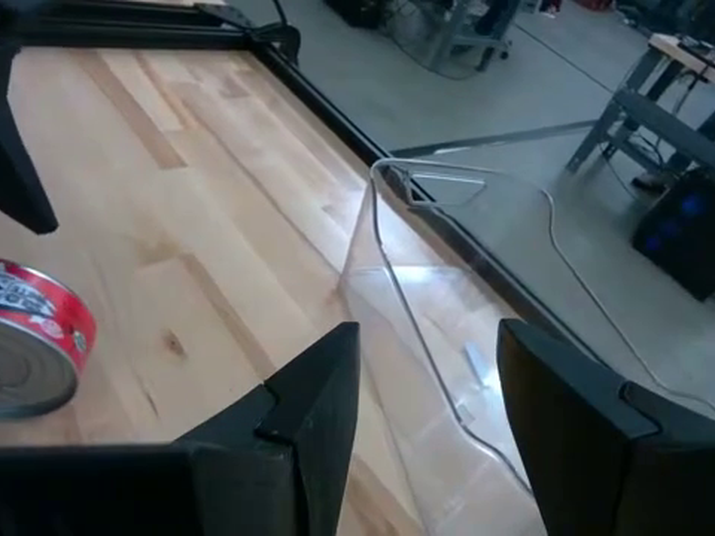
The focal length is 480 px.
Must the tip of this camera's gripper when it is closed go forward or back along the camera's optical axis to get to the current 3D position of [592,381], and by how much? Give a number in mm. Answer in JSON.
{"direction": "back", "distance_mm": 36}

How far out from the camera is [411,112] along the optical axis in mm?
2789

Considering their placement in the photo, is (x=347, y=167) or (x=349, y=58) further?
(x=349, y=58)

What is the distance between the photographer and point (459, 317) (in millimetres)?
415

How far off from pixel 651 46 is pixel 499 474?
285.0cm

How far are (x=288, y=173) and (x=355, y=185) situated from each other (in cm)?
6.9

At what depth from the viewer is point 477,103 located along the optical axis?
3200 mm

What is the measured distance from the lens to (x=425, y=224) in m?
0.49

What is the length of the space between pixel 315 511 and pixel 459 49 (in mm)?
4181

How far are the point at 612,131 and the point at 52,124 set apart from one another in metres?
3.02

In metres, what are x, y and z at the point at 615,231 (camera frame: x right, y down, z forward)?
(1.427, -0.202, 2.569)

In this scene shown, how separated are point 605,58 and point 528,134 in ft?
6.24

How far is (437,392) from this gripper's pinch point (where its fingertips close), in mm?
259

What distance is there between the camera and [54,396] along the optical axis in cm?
24.4

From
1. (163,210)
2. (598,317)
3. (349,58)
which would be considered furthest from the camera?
(349,58)

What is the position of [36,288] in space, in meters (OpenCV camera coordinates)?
(-0.141, 0.009, 0.224)

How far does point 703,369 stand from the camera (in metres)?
1.97

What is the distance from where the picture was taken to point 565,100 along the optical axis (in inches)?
147.82

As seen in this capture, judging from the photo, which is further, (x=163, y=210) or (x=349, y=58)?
(x=349, y=58)

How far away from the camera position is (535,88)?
375.6 cm

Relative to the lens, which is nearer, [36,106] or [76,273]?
[76,273]

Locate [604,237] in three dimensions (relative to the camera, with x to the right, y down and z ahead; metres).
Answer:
(1.314, -0.163, 2.485)

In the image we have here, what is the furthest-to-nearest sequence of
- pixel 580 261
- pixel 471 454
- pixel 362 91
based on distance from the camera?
pixel 362 91 → pixel 580 261 → pixel 471 454

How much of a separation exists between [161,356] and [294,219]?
172 mm

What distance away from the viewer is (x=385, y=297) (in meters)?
0.40

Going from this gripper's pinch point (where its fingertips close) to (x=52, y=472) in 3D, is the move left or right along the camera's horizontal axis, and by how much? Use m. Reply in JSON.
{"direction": "left", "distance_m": 0.041}

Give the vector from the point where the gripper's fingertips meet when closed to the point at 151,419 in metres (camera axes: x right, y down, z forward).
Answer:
(-0.133, 0.066, 0.171)
